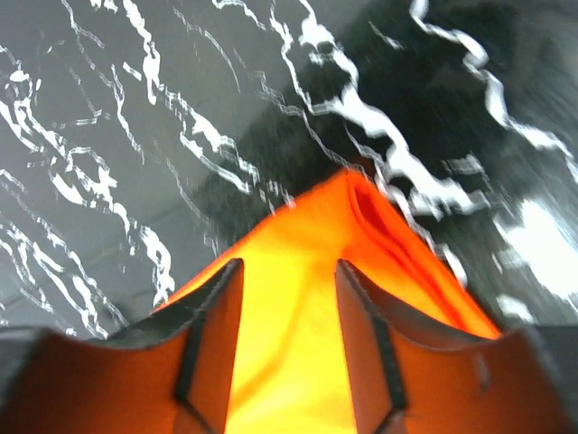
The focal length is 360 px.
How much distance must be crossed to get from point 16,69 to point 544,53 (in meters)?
0.25

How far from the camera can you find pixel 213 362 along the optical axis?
9.8 cm

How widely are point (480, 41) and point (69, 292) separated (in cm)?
32.0

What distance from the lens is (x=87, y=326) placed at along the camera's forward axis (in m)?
0.30

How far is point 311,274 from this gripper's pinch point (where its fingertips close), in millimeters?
22

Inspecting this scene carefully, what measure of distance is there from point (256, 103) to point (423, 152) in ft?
0.23

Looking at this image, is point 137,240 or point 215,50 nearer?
point 215,50

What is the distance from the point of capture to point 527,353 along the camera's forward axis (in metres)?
0.04

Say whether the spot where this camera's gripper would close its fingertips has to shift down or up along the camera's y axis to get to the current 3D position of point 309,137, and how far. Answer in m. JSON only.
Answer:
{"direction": "up", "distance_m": 0.053}

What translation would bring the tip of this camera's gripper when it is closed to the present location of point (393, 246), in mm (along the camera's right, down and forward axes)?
(43, -9, -5)

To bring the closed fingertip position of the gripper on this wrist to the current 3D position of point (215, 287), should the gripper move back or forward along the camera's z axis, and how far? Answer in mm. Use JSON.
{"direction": "back", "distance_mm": 39}

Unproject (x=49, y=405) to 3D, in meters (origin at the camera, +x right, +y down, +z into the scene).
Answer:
(-0.027, 0.020, 0.038)

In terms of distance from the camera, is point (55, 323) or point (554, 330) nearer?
point (554, 330)

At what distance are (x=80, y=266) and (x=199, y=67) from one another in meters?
0.19

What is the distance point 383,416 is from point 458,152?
0.296ft

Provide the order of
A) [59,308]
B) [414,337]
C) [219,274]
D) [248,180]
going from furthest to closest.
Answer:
[59,308], [248,180], [219,274], [414,337]

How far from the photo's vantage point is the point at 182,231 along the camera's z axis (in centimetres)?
20.0

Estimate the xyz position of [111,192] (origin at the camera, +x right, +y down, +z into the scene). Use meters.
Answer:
(-0.109, -0.017, 0.211)

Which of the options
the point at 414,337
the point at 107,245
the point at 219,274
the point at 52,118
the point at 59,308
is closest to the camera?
the point at 414,337

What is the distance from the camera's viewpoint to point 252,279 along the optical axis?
7.26 inches

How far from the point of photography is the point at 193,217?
19.2 centimetres

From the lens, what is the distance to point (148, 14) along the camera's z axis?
0.496 ft

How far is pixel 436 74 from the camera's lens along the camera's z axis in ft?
0.38

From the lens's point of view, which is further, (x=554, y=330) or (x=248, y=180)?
(x=248, y=180)

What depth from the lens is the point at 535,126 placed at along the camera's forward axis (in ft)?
0.37

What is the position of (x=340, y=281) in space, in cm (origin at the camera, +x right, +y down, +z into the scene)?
(2.0, 2.5, 14.5)
